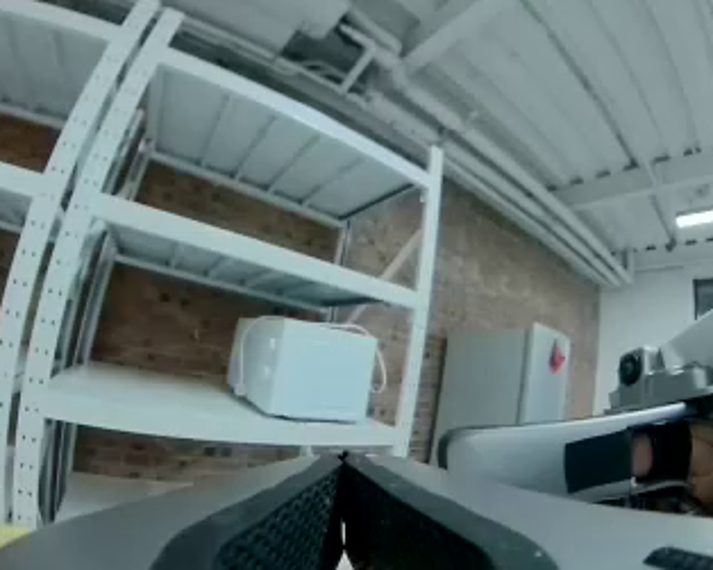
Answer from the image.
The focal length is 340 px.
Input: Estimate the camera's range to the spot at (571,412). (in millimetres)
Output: about 3203 mm
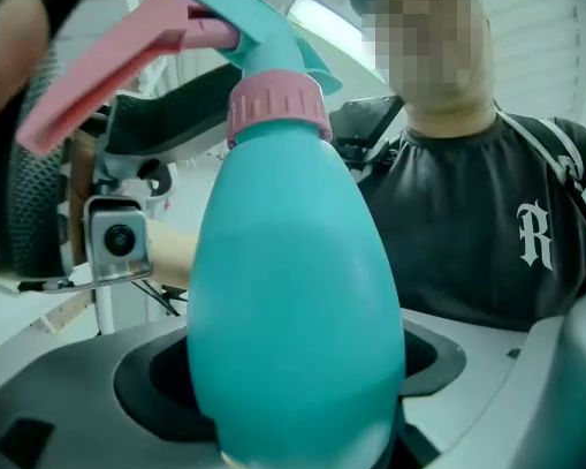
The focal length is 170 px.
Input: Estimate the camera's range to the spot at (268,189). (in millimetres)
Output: about 60 mm
